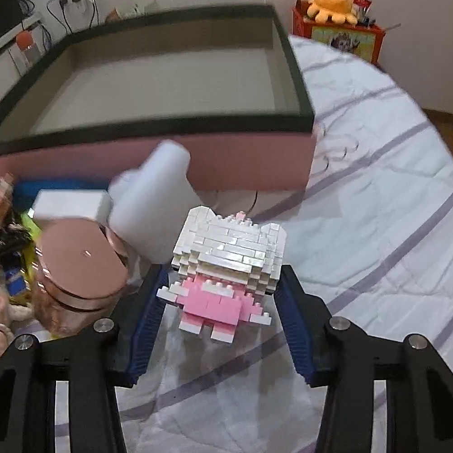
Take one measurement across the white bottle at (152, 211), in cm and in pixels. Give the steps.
Physical span ~ 5.0 cm
Endpoints: (112, 243), (189, 183)
Span in pixels = sqrt((189 - 112)**2 + (243 - 183)**2) = 98 px
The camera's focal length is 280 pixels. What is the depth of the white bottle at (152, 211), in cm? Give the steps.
Depth = focal length * physical span / span in pixels = 280 * 5.0 / 98 = 14.3 cm
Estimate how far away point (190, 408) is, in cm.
10.7
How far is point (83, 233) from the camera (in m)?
0.120
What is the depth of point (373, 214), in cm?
16.1
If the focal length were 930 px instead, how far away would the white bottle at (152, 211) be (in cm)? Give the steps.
Depth = focal length * physical span / span in pixels = 930 * 5.0 / 98 = 47.4 cm
